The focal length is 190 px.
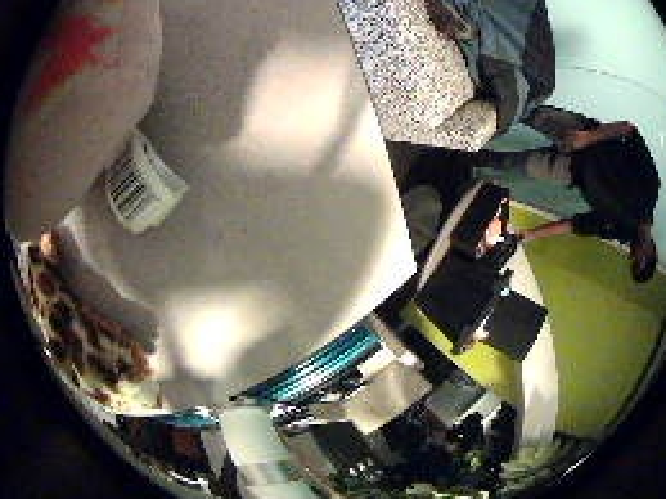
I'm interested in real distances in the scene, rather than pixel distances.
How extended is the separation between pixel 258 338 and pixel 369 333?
0.223 metres

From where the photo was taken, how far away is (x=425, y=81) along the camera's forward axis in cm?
38.2

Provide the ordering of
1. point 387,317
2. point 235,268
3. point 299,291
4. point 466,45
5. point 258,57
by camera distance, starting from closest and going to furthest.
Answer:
point 258,57
point 235,268
point 299,291
point 466,45
point 387,317

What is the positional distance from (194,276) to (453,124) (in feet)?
2.417

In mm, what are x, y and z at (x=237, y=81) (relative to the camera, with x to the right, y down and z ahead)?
(-49, -75, 63)

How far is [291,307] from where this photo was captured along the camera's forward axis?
15.3 cm

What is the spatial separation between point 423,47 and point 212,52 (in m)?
0.647

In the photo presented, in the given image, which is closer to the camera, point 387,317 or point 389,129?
point 389,129

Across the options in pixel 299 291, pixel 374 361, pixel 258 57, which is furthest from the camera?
pixel 374 361

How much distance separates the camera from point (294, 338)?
176 mm

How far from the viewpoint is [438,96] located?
0.428 metres

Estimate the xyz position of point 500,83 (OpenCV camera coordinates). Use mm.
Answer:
(600, -539, 339)

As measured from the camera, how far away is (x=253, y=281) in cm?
12.7

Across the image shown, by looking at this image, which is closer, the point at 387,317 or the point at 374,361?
the point at 374,361

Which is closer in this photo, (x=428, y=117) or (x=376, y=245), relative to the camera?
(x=376, y=245)

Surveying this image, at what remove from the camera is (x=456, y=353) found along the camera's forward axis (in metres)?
0.618

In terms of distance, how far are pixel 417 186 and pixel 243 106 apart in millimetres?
1331

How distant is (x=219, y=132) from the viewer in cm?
7.4

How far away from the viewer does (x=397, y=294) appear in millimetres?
1759

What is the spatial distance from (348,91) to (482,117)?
67.5cm

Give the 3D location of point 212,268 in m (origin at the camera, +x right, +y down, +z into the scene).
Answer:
(-0.073, 0.015, 0.110)

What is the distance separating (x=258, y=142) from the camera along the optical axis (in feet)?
0.276

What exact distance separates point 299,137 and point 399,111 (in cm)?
68.8
